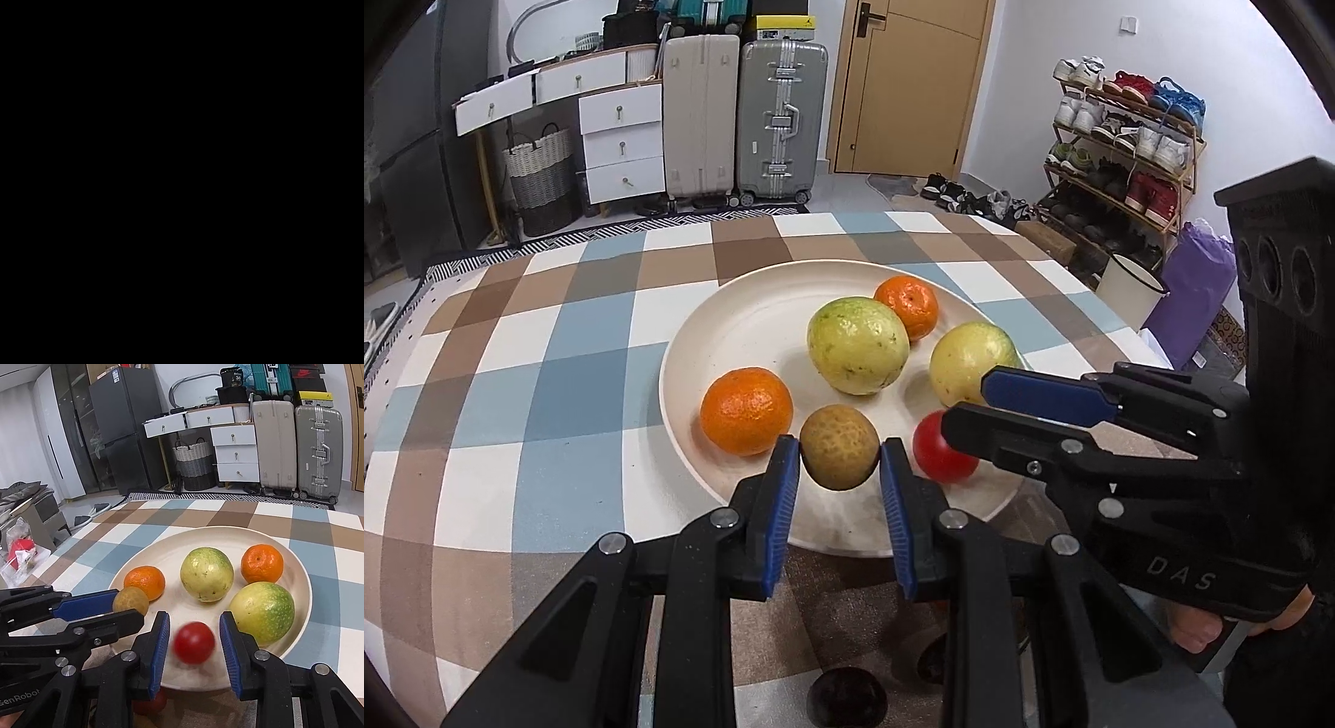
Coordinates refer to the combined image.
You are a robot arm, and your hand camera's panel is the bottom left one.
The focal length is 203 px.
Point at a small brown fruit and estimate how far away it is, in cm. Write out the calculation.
Position in the image: (131, 601)
Opposite edges: (114, 597), (149, 603)
Apparent size = sqrt((149 - 114)^2 + (603 - 597)^2) = 36 px
Real size: about 2.9 cm
Depth = focal length * real size / apparent size = 203 * 2.9 / 36 = 16.4 cm
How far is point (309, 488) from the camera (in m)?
1.423
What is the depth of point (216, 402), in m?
1.429
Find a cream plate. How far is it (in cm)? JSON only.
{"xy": [211, 538], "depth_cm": 28.7}
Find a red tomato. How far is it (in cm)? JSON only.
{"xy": [194, 642], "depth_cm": 13.8}
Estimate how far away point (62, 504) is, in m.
3.183
